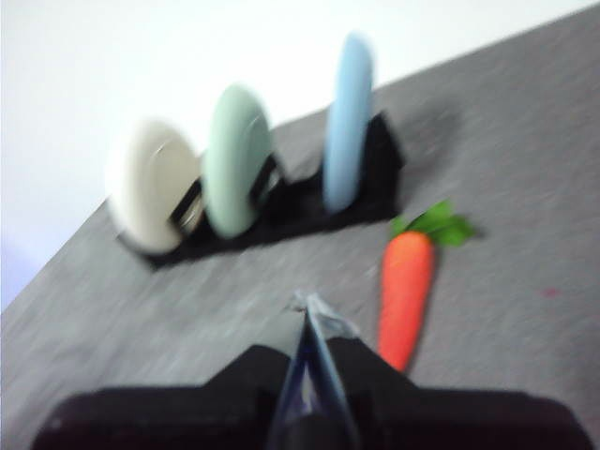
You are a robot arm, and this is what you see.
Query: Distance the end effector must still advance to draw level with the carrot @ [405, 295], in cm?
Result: 19 centimeters.
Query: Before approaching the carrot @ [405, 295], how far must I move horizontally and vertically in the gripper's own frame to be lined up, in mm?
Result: 81 millimeters right, 108 millimeters down.
